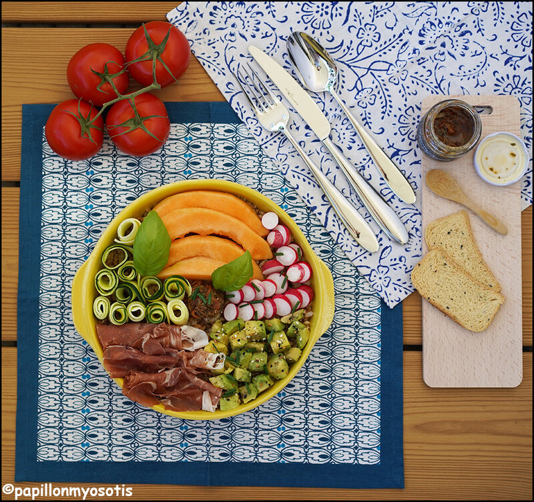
Input: I need the actual distance from the yellow ceramic bowl at [138, 209] to the spoon at [326, 81], not the on-screen one.
Output: 8.3 in
Input: Where along the depth axis is the stainless steel fork at [279, 123], counting from the camera?
Output: 27.1 in
Input: What's the camera's distance to the surface at [413, 278]?
Output: 26.9 in
Input: The blue and white patterned placemat at [170, 447] — depth?
Output: 27.1 in
Input: How far off is the spoon at [326, 81] from whoever took this picture?
Output: 27.1 in
